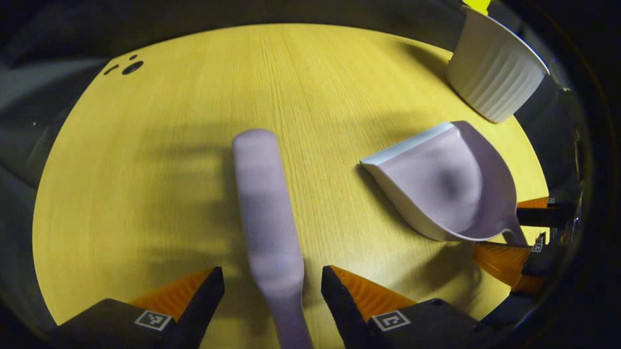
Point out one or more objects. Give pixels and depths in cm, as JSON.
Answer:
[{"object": "small broom", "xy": [269, 226], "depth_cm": 11.9}, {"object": "wooden worktop", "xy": [164, 200], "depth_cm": 15.3}]

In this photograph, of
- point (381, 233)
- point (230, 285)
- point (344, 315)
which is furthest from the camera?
point (381, 233)

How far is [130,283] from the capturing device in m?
0.113

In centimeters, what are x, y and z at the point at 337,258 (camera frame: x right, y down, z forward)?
(2.4, 7.7, 15.7)

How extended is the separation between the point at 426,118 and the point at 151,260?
357mm

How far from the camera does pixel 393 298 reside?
0.084 m

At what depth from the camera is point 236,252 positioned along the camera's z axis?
0.479 feet

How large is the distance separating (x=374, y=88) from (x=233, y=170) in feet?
0.702

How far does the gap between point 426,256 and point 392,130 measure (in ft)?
0.507

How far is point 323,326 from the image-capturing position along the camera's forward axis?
12.9cm

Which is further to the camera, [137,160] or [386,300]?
[137,160]

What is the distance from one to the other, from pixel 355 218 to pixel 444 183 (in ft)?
0.395

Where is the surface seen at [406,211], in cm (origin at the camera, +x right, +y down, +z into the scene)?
(8.9, 3.7, 17.7)

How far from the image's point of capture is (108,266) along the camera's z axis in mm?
114

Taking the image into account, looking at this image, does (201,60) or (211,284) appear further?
(201,60)

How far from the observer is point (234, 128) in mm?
194

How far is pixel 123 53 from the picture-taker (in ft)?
0.825

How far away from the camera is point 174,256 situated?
135 mm
